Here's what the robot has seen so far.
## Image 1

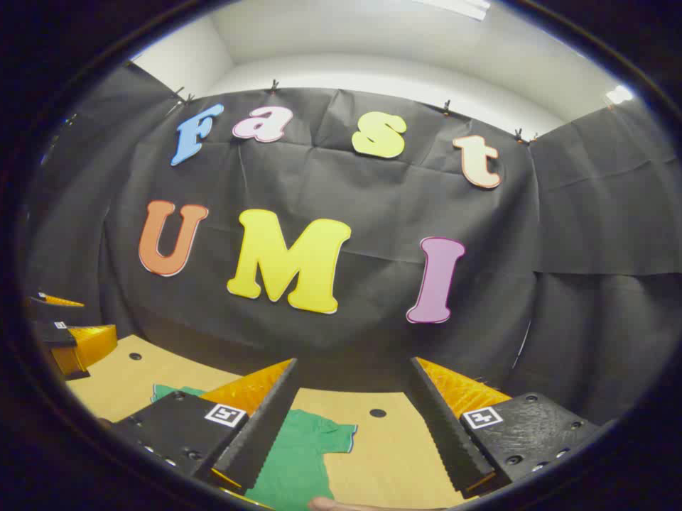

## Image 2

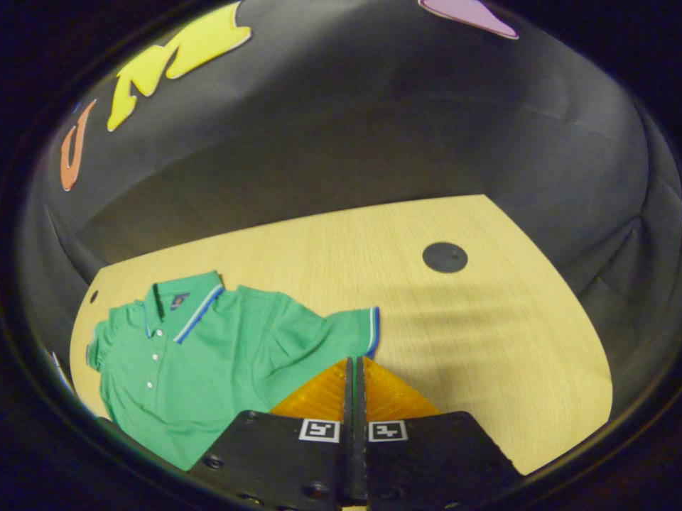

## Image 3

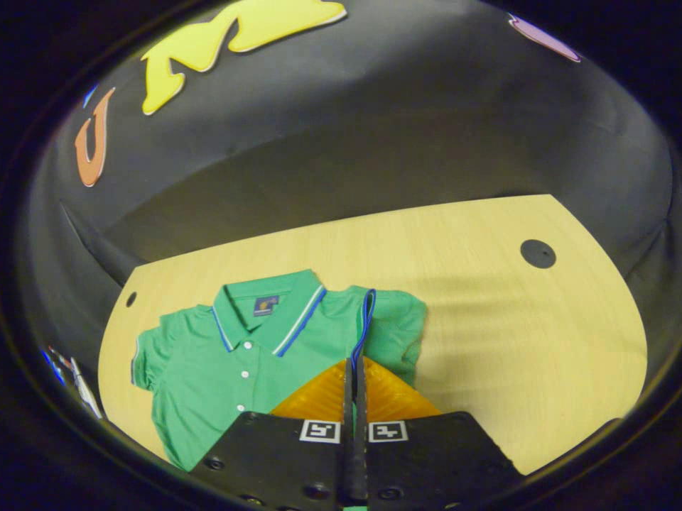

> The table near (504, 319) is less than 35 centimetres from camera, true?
yep
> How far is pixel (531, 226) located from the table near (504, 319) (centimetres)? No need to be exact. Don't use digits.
nineteen centimetres
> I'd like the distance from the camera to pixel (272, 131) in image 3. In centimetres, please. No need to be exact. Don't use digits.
twenty-three centimetres
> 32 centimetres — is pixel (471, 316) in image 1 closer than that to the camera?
nope
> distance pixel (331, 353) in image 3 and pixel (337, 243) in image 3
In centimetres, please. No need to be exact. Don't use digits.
nineteen centimetres
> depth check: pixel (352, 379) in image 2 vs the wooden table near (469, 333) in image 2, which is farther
the wooden table near (469, 333) in image 2
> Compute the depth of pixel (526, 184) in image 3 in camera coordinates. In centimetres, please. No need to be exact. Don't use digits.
twenty-eight centimetres
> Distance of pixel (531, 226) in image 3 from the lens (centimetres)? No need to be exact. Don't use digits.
twenty-six centimetres
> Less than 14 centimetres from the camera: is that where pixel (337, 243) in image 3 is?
nope
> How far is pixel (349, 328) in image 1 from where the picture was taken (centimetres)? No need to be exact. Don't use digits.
sixty-four centimetres
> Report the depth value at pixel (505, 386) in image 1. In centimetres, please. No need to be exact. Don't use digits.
sixty-one centimetres
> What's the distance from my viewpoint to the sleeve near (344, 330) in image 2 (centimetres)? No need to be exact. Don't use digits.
twenty-one centimetres
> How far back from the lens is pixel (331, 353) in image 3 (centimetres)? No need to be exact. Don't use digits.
twenty-one centimetres
